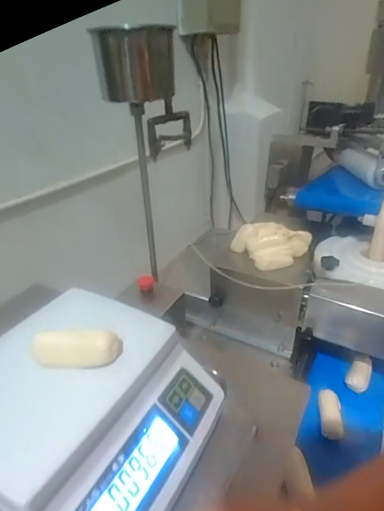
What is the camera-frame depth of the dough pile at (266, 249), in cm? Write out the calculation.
Edges: (236, 233), (306, 253)
Actual span across the view ~ 18.8 cm
Span in pixels = sqrt((306 - 236)**2 + (253 - 233)**2) = 73 px
Focal length ~ 340 px
Distance from the camera = focal length * actual span / span in pixels = 340 * 18.8 / 73 = 87.6 cm
